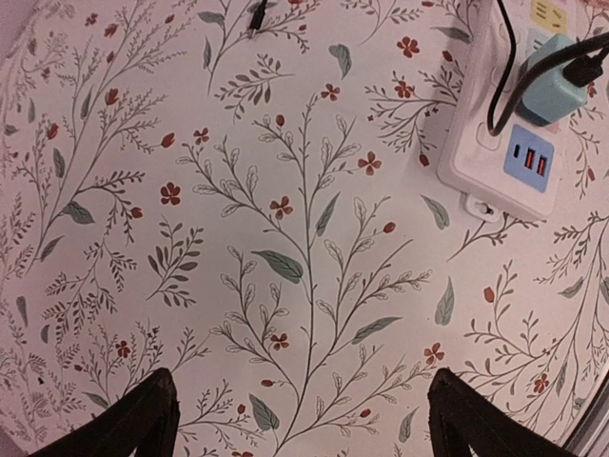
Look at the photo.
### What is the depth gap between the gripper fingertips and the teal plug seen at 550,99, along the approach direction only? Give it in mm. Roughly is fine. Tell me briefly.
Something like 83 mm.

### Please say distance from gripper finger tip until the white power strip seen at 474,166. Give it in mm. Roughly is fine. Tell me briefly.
Roughly 148 mm.

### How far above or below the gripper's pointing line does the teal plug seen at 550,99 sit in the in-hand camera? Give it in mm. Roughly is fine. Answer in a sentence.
The teal plug seen at 550,99 is 93 mm up.

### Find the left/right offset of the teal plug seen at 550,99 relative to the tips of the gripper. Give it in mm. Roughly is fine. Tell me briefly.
132 mm to the right, roughly.

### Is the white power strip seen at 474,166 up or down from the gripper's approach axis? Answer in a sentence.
It's up.

